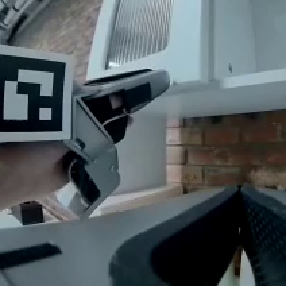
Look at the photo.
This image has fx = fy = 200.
Prompt: Range to the door at pixel [156, 13]?
Response: 31.3 cm

Prompt: What's the camera depth reading for the surface at [278, 109]?
Response: 42.4 cm

Prompt: For this image, determine the depth of the surface at [184, 127].
Response: 64.0 cm

